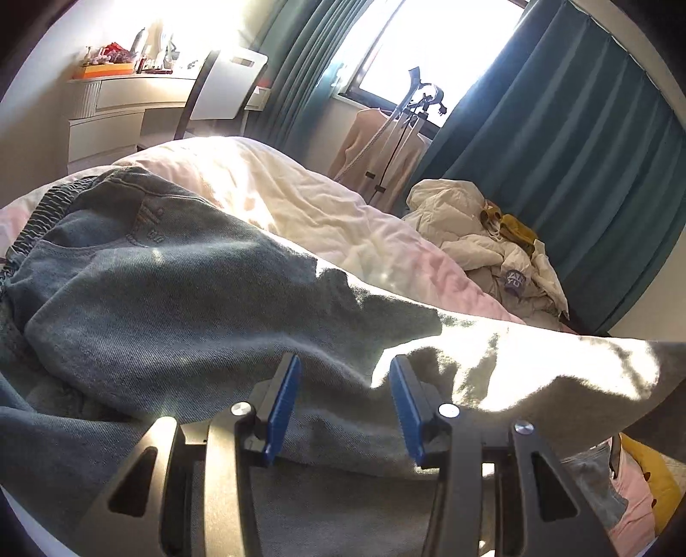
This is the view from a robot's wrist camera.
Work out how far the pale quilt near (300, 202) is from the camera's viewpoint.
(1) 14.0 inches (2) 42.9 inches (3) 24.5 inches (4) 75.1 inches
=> 1
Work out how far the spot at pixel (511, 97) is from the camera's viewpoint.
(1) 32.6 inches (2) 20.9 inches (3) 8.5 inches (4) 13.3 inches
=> 1
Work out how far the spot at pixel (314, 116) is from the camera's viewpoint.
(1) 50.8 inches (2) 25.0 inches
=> 1
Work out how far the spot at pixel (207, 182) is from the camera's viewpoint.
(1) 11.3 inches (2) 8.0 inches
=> 1
